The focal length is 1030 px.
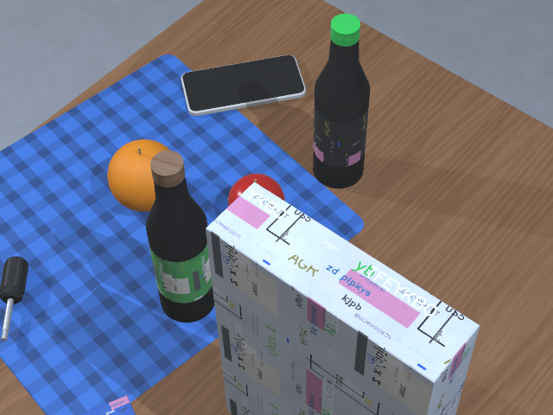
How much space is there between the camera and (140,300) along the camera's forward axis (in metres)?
1.120

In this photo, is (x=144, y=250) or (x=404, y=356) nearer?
(x=404, y=356)

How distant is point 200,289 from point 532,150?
45.1cm

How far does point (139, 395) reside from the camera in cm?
105.1

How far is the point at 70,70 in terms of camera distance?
2.580 m

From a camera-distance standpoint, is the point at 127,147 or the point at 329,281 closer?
the point at 329,281

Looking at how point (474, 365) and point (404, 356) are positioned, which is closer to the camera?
point (404, 356)

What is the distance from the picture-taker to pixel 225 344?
3.024 ft

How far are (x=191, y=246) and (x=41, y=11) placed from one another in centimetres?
187.9

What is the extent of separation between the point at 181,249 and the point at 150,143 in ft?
0.680

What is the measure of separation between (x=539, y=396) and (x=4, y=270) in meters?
0.580

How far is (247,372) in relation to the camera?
930 millimetres

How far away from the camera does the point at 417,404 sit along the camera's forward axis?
2.443 ft

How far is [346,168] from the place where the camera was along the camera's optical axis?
1179 millimetres

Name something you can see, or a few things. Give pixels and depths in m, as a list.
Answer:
- bottle (178, 243): 0.989 m

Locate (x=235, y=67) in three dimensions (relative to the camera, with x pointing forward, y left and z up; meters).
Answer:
(1.319, 0.052, 0.179)

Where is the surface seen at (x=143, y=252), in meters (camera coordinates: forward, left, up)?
(1.157, 0.150, -0.051)

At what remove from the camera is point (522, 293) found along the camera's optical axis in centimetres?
111.8
